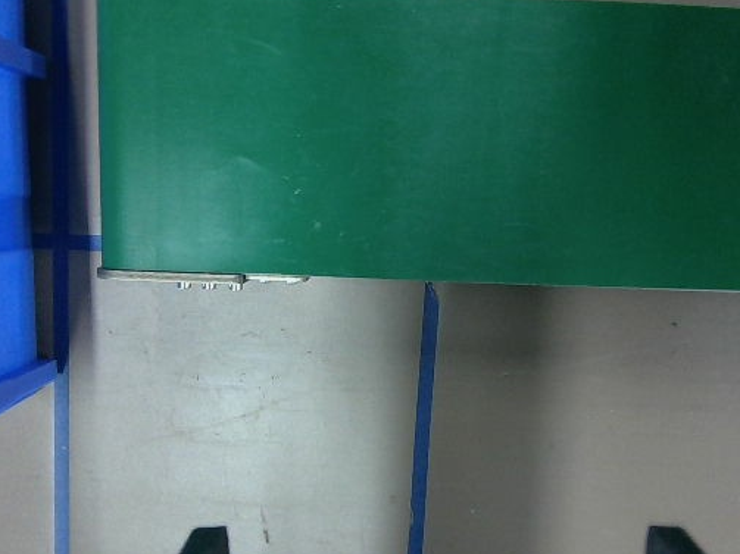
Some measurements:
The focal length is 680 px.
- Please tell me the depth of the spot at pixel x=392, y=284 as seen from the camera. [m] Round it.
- Estimated at 0.44 meters.
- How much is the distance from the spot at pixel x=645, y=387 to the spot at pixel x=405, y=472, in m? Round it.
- It's about 0.17 meters.
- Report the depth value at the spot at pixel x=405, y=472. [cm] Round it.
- Depth: 46 centimeters.
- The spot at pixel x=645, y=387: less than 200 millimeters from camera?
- no
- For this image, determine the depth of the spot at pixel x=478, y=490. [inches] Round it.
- Approximately 18 inches.
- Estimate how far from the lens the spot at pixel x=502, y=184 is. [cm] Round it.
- Its depth is about 37 centimeters.
